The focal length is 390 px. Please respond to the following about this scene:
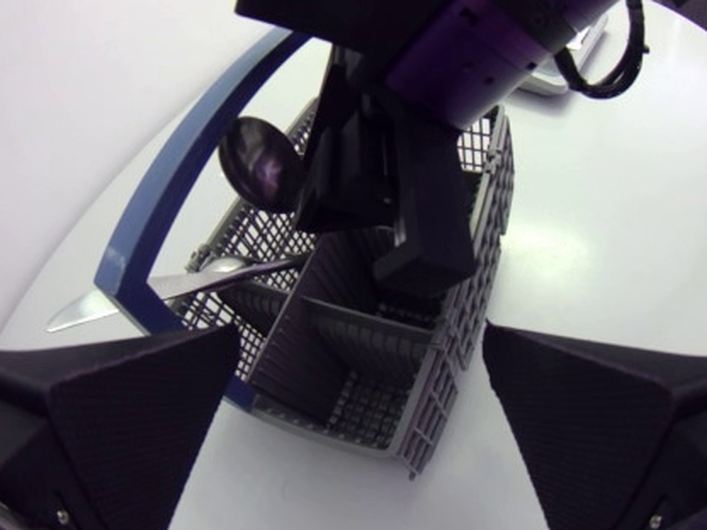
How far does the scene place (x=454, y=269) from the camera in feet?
0.316

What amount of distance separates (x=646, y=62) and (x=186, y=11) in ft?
2.588

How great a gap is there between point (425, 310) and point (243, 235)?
133 millimetres

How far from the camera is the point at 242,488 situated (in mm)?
249

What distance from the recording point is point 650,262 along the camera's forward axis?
0.818 feet

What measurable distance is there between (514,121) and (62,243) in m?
0.699

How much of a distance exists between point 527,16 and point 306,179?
0.124 metres

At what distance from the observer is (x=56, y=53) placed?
0.404 metres

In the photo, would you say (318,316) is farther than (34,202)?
No

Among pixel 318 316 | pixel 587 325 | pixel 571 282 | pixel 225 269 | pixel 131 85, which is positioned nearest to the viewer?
pixel 318 316

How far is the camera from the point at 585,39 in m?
0.386

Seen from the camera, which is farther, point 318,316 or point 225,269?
point 225,269

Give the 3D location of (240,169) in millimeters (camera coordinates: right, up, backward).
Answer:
(-50, 41, -160)

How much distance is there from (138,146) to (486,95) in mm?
678

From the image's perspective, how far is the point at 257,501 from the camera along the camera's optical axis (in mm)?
240

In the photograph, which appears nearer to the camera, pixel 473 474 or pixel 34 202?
pixel 473 474

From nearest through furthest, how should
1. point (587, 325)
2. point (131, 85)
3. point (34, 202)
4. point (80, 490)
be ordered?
point (80, 490) < point (587, 325) < point (34, 202) < point (131, 85)

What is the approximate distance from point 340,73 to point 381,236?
96mm

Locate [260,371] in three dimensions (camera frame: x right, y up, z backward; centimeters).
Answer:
(-4.3, -5.0, -17.3)

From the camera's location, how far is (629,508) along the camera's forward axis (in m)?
0.042

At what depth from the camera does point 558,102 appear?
0.376m

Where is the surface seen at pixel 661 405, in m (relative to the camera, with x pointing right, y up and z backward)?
(0.044, -0.021, -0.040)

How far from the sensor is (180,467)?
7.3 centimetres
